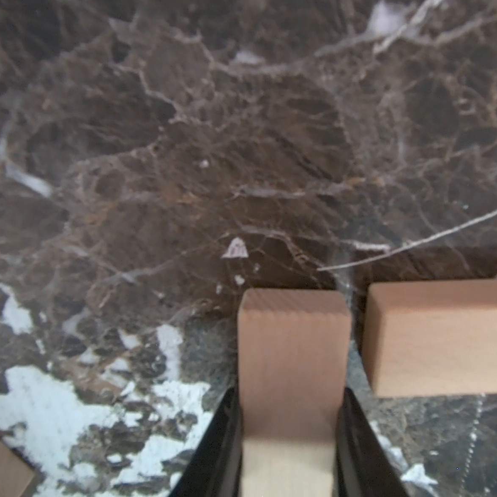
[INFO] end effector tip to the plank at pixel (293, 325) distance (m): 0.037
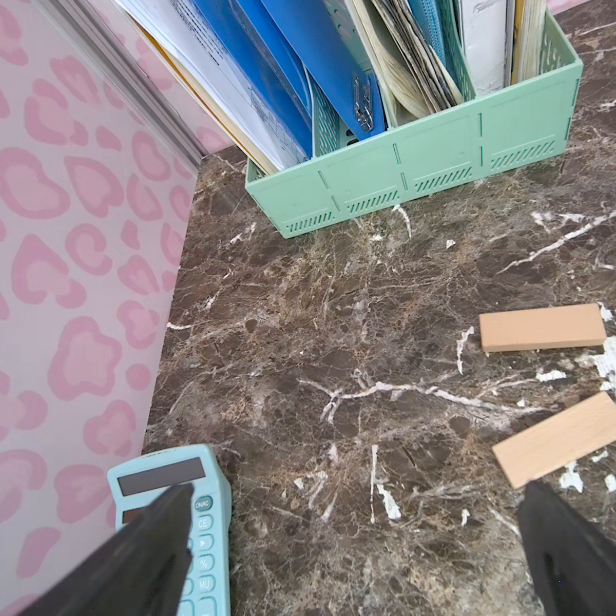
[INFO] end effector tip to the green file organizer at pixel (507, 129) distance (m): 0.345
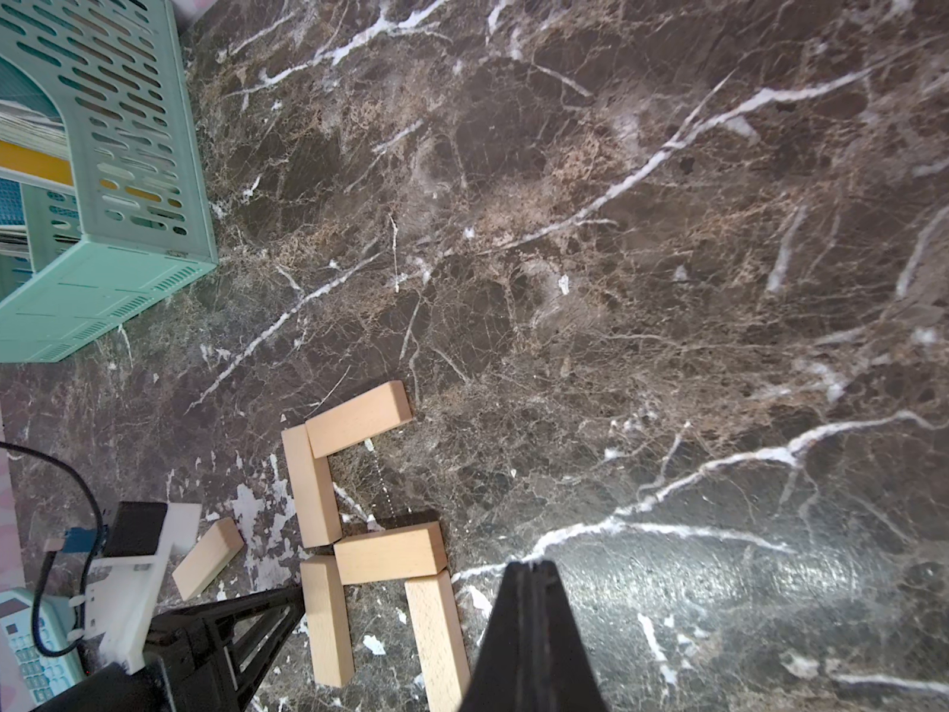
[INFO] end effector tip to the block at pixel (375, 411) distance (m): 0.224
